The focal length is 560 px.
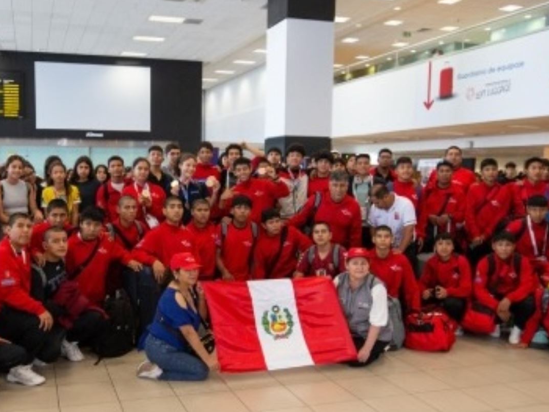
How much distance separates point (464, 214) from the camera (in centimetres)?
676

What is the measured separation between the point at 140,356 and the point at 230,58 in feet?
45.6

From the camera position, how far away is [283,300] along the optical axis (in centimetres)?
499

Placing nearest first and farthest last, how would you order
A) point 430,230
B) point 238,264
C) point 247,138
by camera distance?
point 238,264 → point 430,230 → point 247,138

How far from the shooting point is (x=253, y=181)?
6.14 meters

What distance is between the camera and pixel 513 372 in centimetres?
500

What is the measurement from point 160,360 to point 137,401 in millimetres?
424

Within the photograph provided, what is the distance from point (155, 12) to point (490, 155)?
12809 millimetres

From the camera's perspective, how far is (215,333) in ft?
15.1

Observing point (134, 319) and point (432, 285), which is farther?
point (432, 285)

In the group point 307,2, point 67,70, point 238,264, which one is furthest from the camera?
point 67,70

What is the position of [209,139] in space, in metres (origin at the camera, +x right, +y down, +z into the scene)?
(-2.90, -2.96, 24.69)

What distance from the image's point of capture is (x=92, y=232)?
4.97 meters

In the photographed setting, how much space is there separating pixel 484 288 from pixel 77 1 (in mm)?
8817

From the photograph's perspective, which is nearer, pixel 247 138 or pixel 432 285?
pixel 432 285

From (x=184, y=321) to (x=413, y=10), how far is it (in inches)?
456

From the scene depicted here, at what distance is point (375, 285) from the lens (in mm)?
5036

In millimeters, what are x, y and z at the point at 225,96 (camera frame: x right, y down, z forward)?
(-2065, -4518, 23020)

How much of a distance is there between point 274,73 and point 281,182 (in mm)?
4401

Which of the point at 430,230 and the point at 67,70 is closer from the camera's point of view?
the point at 430,230

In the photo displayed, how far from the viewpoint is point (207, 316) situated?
4832mm

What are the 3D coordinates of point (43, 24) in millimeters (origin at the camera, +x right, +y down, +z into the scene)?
(-5071, -3985, 11864)

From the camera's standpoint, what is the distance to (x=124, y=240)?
17.6 ft
